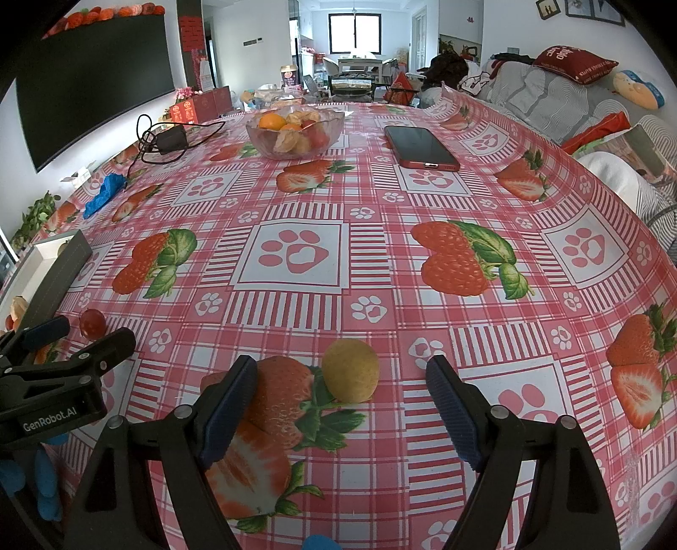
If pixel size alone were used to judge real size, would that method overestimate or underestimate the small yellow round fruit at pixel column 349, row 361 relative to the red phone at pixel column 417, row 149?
Overestimate
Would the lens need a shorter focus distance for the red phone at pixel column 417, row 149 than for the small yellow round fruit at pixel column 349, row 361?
No
